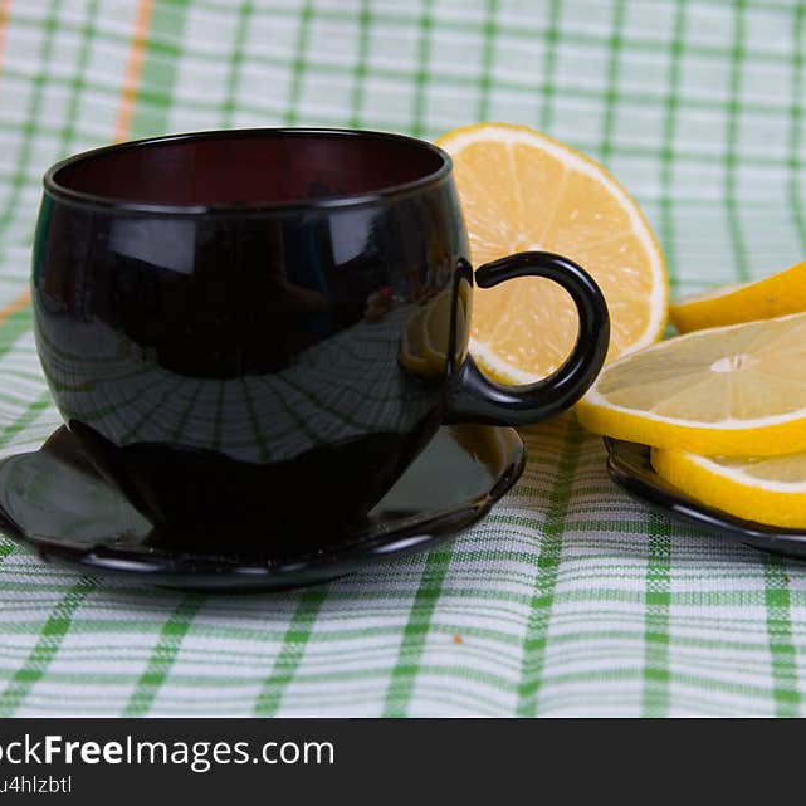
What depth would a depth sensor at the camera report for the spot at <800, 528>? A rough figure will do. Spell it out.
thirty-five centimetres

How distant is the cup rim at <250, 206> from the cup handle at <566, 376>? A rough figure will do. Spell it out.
seven centimetres

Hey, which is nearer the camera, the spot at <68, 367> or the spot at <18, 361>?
the spot at <68, 367>

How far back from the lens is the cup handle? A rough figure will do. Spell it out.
thirty-six centimetres

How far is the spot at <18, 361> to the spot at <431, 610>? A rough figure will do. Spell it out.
eighteen centimetres

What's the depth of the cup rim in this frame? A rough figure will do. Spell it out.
thirty-two centimetres

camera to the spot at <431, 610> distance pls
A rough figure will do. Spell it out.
thirty-five centimetres

